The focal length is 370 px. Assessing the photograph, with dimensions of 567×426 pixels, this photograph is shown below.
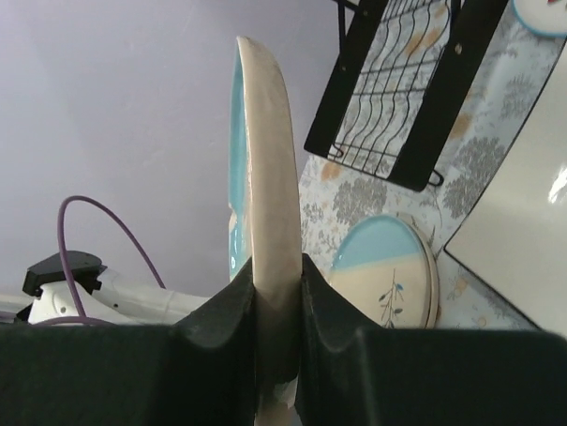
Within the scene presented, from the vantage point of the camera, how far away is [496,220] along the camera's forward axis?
11.69 inches

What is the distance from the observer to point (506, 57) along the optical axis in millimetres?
384

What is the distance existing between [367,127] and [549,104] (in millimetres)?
346

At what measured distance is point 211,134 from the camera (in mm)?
807

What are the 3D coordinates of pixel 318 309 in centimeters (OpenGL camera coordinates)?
(0.8, -2.3, -8.7)

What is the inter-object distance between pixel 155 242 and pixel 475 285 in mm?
705

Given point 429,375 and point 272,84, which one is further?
point 272,84

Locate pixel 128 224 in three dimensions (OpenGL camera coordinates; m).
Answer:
(-0.351, -0.027, -0.833)

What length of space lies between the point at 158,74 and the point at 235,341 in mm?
784

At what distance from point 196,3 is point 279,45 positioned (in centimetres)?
18.3

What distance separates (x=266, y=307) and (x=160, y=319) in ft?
1.639

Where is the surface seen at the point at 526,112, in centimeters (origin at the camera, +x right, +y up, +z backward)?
(23.1, 9.6, -34.5)

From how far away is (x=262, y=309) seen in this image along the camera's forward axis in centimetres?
10.4

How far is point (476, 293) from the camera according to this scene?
34.2 centimetres

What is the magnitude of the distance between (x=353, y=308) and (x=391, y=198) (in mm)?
440

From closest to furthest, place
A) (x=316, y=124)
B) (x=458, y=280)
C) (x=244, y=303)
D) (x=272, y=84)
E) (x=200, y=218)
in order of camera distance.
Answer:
(x=244, y=303) < (x=272, y=84) < (x=458, y=280) < (x=316, y=124) < (x=200, y=218)

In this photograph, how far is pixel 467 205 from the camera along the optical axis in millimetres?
380

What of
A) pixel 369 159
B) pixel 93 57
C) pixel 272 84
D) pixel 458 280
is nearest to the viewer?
pixel 272 84

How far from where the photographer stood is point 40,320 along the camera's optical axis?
0.452 metres

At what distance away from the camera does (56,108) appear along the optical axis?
72.5 cm

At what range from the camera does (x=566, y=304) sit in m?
0.235

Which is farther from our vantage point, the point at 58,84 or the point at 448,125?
the point at 58,84
